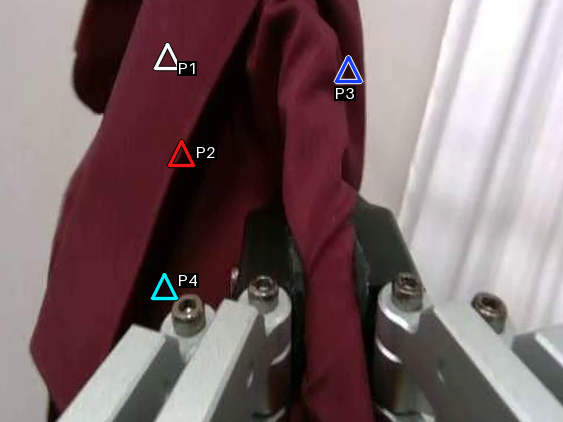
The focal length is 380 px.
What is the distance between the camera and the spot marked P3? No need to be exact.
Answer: 0.13m
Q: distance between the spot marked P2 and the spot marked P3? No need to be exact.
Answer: 0.06m
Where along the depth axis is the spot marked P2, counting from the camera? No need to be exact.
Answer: 0.14m
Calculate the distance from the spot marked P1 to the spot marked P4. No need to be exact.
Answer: 0.07m
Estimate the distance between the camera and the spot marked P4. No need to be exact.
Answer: 0.15m
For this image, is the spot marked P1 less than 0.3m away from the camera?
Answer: yep
